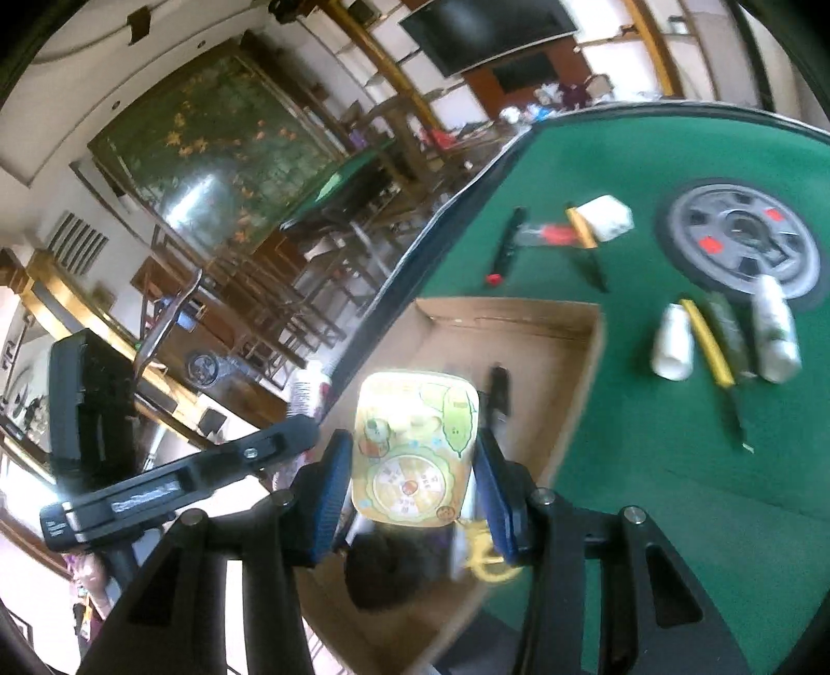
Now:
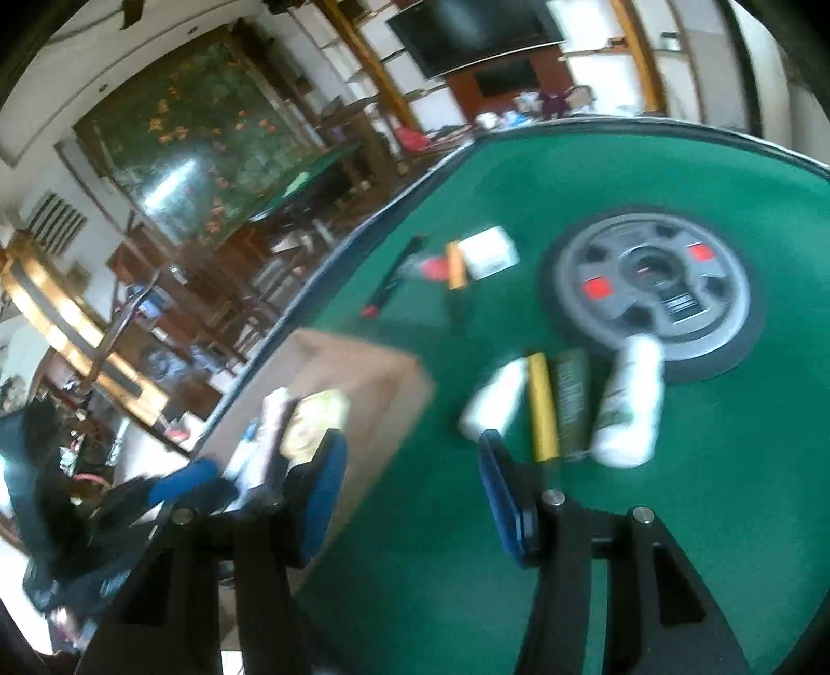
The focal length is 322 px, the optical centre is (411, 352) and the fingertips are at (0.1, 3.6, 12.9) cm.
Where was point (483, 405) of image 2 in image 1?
[669, 341]
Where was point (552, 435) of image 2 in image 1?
[724, 364]
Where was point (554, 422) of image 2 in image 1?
[722, 353]
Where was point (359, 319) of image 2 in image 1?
[484, 287]
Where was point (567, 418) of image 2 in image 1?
[730, 348]
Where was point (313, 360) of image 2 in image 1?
[435, 333]
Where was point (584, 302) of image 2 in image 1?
[706, 256]
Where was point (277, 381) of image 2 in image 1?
[394, 359]
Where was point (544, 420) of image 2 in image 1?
[714, 352]
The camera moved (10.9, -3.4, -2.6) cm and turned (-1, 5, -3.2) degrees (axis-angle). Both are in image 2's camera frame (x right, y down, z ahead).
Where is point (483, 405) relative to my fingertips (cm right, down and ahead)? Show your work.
Same point in image 1: (669, 341)
Lens distortion: too large to triangulate
Estimated depth ≈ 20.1 cm
Right of the camera ≈ 4.7 cm
Down from the camera ≈ 3.4 cm
From the fingertips = (right, down, depth) − fingertips = (4.7, 3.4, 20.1) − (0.1, 3.6, 12.9) = (4.6, -0.2, 7.2) cm
Is that point where the fingertips would close? no
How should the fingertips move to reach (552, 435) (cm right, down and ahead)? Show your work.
Same point in image 1: (724, 364)
Lens distortion: too large to triangulate
Estimated depth ≈ 17.9 cm
Right of the camera ≈ 8.7 cm
Down from the camera ≈ 5.1 cm
From the fingertips = (right, down, depth) − fingertips = (8.7, 5.1, 17.9) − (0.1, 3.6, 12.9) = (8.6, 1.5, 5.0) cm
Is that point where the fingertips would close? no
